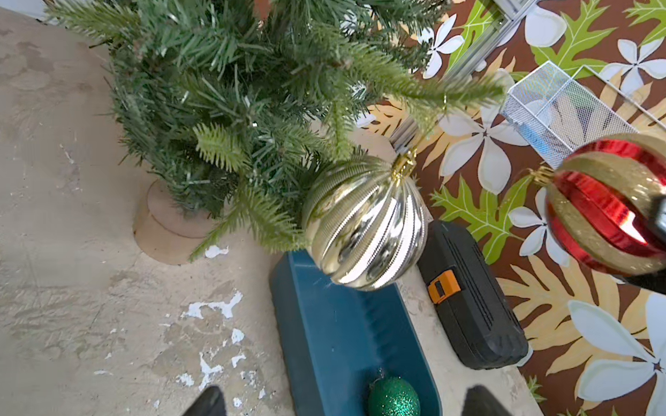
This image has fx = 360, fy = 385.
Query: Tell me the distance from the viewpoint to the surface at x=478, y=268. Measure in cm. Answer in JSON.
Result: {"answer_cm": 65.2}
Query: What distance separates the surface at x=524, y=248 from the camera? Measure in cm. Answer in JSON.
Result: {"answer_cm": 73.8}
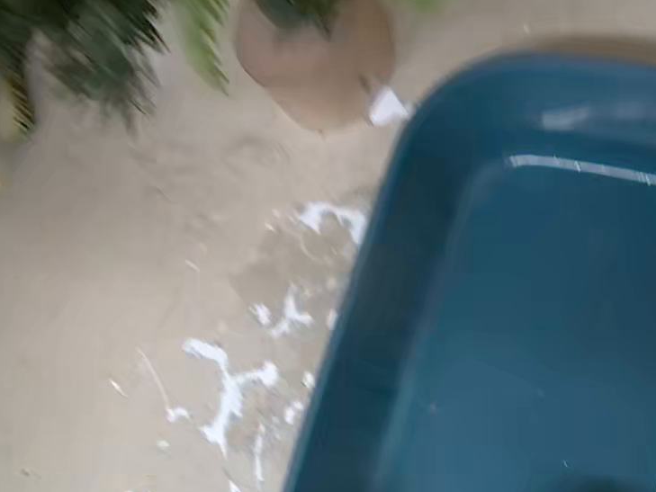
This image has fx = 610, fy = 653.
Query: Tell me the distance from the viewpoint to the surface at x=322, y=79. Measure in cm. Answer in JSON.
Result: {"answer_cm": 34.5}
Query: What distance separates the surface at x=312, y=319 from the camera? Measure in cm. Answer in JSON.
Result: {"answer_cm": 35.3}
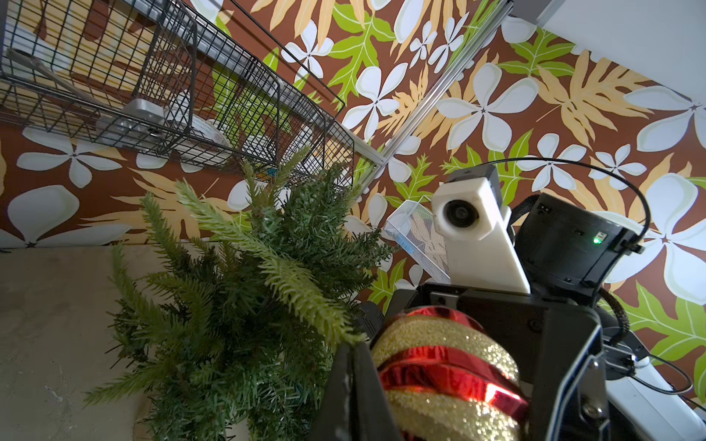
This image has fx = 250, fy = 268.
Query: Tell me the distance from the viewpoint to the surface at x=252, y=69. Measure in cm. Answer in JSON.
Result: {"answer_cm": 37.1}
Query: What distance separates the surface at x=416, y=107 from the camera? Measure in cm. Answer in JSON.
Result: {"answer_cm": 82.3}
